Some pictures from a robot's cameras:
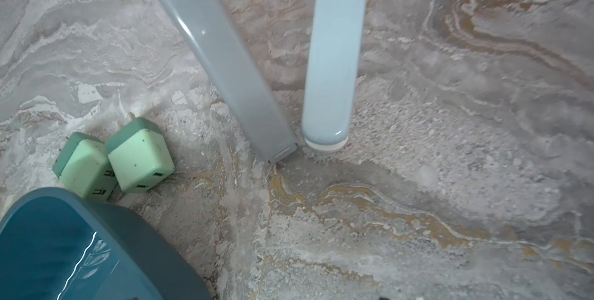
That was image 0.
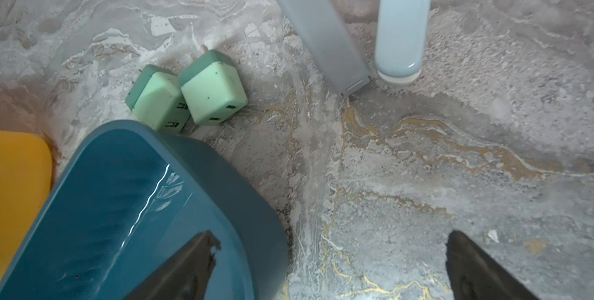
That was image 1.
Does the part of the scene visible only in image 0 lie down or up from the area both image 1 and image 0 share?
Up.
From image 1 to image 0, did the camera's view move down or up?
Up.
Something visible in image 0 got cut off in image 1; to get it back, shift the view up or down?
Up.
